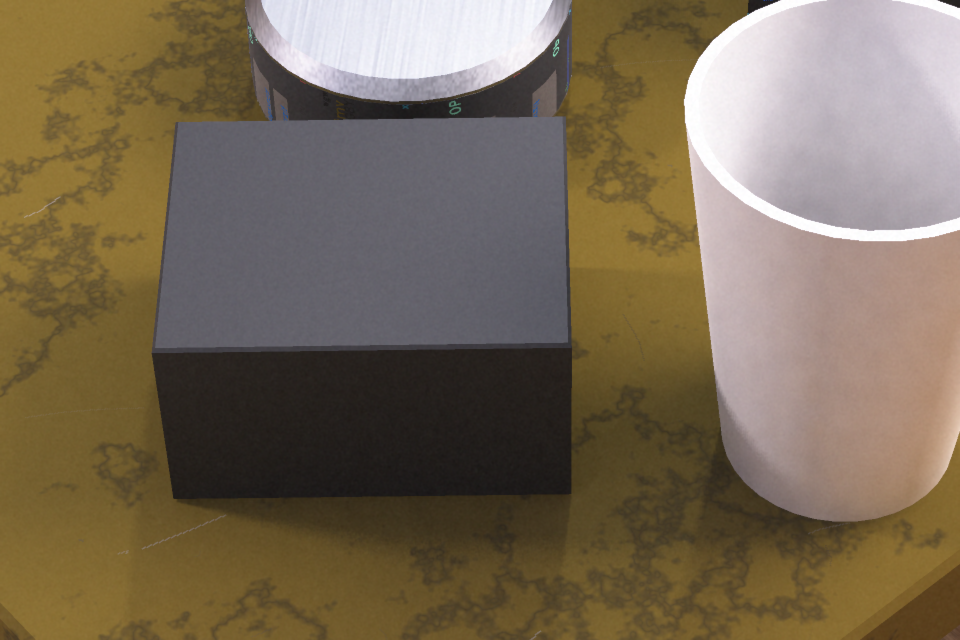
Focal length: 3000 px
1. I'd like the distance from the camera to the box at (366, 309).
67.4 cm
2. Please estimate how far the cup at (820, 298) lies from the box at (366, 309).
10.6 cm
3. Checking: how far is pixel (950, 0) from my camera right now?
78.1 cm
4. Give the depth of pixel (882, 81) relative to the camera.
67.7 cm
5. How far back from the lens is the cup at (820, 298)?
63.0 cm
